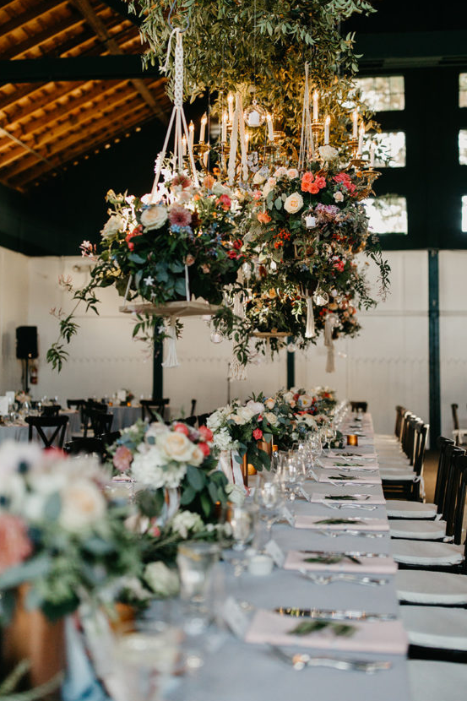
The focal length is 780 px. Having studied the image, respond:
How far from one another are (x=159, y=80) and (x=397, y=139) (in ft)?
15.6

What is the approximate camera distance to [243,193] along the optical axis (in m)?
4.20

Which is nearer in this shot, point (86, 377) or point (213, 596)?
point (213, 596)

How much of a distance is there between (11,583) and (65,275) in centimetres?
208

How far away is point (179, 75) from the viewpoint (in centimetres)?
324

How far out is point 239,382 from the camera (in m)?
15.3

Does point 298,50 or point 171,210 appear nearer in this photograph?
point 171,210

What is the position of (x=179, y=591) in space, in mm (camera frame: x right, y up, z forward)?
(-100, -445, 1467)

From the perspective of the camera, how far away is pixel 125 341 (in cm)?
1541

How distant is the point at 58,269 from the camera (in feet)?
51.2

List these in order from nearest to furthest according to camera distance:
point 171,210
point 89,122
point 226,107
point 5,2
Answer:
1. point 171,210
2. point 226,107
3. point 5,2
4. point 89,122

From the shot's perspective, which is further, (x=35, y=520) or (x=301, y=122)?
(x=301, y=122)

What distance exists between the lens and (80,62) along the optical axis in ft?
29.1

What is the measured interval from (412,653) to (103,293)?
13202 millimetres

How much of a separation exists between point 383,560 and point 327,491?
1.44m

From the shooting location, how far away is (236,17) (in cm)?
380

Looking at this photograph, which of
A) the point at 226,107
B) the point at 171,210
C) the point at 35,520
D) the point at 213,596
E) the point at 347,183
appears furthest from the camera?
the point at 226,107

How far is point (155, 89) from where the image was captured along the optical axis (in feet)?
45.8

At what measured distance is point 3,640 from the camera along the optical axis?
129cm

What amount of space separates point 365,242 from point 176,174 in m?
1.74

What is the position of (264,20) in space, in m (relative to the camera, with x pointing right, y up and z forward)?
(0.16, 1.64, 3.85)

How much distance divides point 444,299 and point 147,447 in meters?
13.2

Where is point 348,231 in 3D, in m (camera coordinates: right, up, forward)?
(0.64, 0.66, 4.35)
